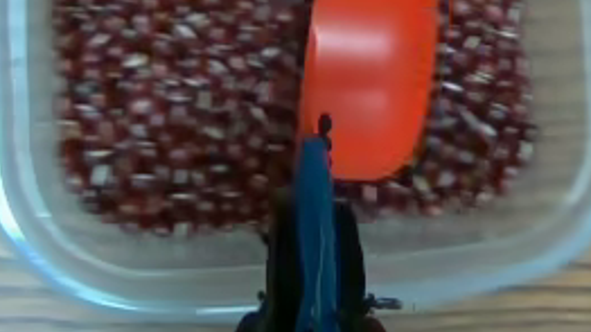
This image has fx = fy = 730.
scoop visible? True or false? true
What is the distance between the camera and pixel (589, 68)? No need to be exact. 188 millimetres.
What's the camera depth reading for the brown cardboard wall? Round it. No brown cardboard wall in view, so I can't say.
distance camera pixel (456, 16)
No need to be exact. About 216 millimetres.
